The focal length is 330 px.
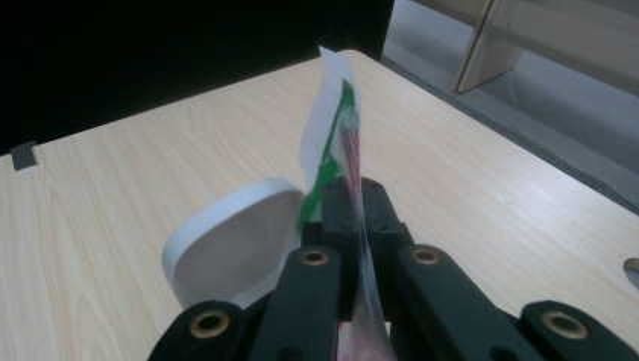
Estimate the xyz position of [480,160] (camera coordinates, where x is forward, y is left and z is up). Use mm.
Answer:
(433, -211, 27)

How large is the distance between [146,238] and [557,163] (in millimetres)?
1649

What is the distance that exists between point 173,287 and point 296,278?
3.65 inches

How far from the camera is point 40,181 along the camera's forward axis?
36.4 cm

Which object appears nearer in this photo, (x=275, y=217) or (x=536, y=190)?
(x=275, y=217)

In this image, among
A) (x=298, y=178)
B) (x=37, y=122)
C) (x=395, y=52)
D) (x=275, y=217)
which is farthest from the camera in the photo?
(x=395, y=52)

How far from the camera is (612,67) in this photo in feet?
4.088

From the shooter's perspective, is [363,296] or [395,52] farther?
[395,52]

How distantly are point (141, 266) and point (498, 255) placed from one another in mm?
349

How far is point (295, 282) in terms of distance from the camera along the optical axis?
63 mm

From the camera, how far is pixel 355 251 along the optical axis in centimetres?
8.1

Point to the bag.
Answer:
[346, 141]

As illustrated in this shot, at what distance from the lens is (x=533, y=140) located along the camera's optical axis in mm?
1534

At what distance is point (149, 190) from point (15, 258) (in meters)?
0.127

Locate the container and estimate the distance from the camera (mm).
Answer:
(228, 244), 144 mm

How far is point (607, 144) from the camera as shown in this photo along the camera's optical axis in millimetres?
1541

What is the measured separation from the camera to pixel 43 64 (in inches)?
23.72

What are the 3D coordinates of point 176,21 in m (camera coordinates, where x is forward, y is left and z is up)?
(0.719, 0.313, 0.349)

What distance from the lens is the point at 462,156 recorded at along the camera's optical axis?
0.435 metres
